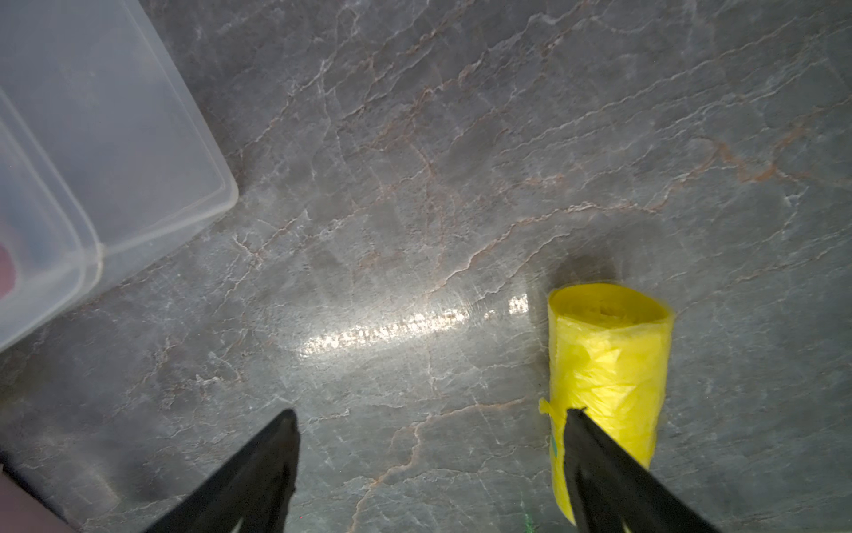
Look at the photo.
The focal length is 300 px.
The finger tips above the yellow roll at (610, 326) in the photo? no
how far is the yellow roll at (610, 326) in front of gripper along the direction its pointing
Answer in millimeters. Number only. 38
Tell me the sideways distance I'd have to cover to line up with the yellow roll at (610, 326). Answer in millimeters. right 75
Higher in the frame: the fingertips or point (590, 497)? the fingertips
